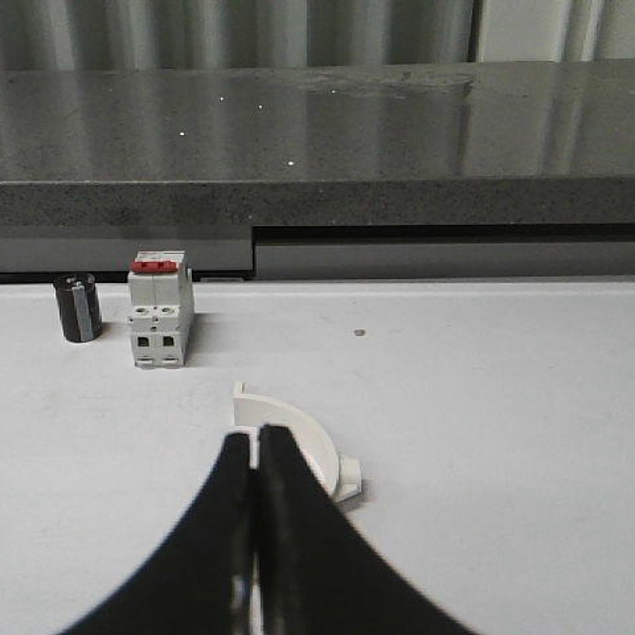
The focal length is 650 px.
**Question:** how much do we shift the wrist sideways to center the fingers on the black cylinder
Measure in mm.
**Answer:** left 137

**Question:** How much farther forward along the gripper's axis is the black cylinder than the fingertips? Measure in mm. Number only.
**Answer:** 350

